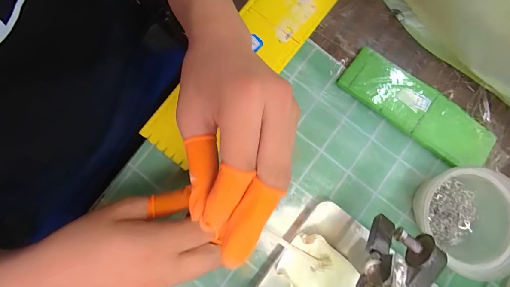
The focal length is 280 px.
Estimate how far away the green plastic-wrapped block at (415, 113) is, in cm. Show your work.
Edges: (350, 63), (487, 159)
Real size ≈ 19.2 cm
Apparent size = √((487 - 350)² + (159 - 63)²) = 167 px
Depth = focal length × real size / apparent size = 280 × 19.2 / 167 = 32.2 cm
